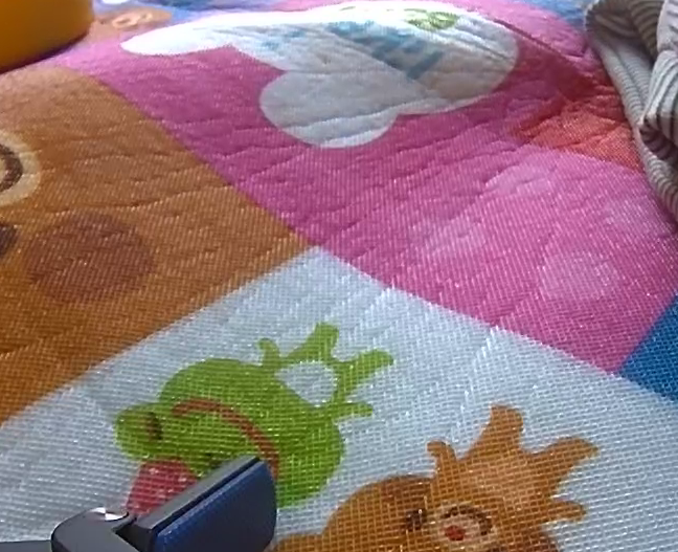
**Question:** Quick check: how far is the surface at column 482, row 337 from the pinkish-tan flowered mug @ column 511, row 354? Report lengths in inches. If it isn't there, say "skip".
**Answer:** skip

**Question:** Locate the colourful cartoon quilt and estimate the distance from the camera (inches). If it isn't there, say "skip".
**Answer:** column 313, row 258, 8.7 inches

